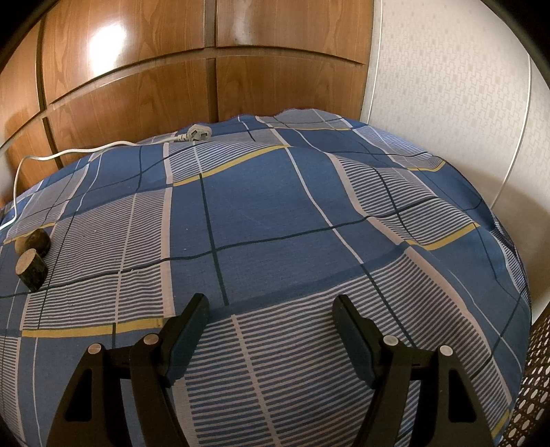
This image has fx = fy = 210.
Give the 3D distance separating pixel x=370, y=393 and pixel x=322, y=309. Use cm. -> Approximately 5.9 cm.
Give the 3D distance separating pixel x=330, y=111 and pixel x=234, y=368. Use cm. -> Approximately 55.6 cm.
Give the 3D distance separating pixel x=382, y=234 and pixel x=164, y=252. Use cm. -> Approximately 17.5 cm.
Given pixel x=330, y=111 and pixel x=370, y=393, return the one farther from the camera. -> Pixel x=330, y=111.
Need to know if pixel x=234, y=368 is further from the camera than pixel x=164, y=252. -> No.
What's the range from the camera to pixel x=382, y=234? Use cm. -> Approximately 16.0 cm.
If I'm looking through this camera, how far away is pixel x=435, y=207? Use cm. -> Approximately 16.8 cm.
